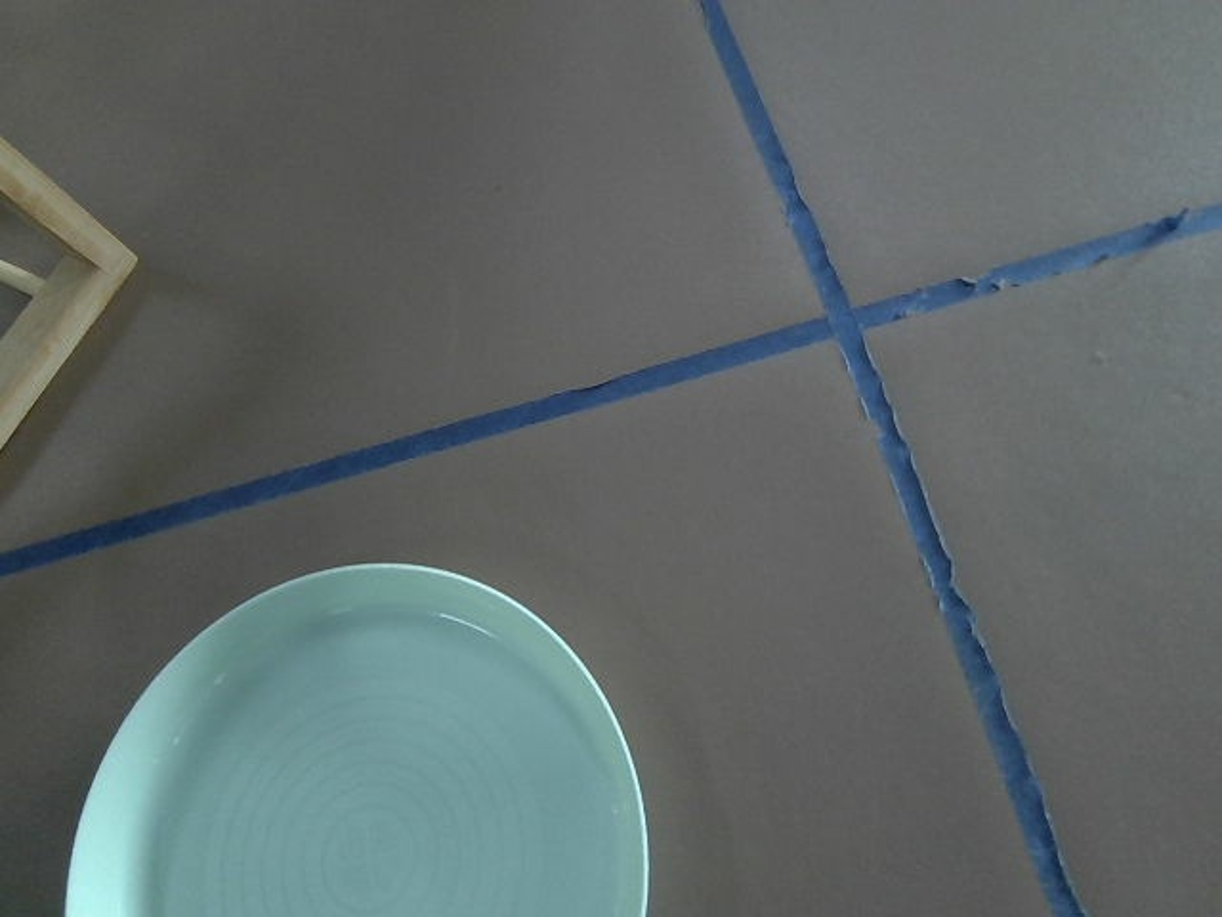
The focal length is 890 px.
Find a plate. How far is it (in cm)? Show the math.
Pixel: (363, 765)
Edge pixels: (113, 740), (625, 740)
Span in pixels = 625 - 113 = 512 px
True span ≈ 17.3 cm
Distance = focal length · true span / span in pixels = 890 · 17.3 / 512 = 30.1 cm
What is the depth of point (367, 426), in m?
0.346
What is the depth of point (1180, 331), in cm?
31.1
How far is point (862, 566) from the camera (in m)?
0.300
